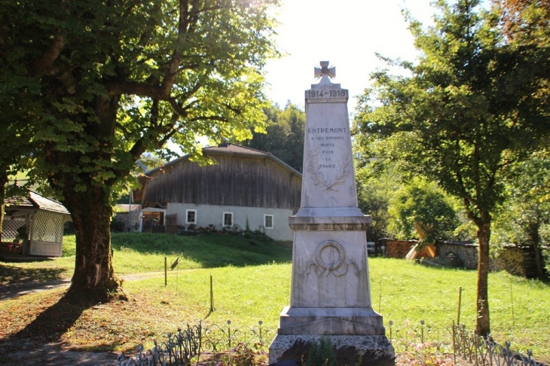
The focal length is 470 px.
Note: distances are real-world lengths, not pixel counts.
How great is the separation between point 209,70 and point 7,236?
76.5 feet

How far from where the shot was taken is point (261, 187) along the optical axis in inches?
1502

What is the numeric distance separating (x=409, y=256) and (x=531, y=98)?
20.7 meters

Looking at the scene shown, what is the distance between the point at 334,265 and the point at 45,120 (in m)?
6.87

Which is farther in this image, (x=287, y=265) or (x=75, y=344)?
(x=287, y=265)

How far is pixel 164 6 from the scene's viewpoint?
1184cm

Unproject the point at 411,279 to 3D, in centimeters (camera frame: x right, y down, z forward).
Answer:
(558, 395, 1925)

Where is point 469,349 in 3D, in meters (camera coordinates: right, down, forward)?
(3.16, 2.71, 7.66)

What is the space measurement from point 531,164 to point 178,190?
26760 mm

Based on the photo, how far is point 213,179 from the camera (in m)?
37.0

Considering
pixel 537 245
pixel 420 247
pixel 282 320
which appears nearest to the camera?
pixel 282 320

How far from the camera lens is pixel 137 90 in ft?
39.9

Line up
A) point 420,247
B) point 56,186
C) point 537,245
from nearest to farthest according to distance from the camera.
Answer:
point 56,186, point 537,245, point 420,247

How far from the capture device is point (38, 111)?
10266 mm

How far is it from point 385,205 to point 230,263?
20178 millimetres

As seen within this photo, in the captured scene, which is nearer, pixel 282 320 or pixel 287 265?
pixel 282 320

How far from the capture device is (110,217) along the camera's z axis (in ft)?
40.7

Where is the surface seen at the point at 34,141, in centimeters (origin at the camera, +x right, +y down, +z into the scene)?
(-560, -97, 1098)

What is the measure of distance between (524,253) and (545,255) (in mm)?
1296

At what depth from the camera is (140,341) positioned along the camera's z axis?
974 cm

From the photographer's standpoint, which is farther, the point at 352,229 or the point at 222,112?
the point at 222,112

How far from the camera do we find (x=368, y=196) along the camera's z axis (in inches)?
1650

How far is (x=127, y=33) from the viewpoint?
1095 cm
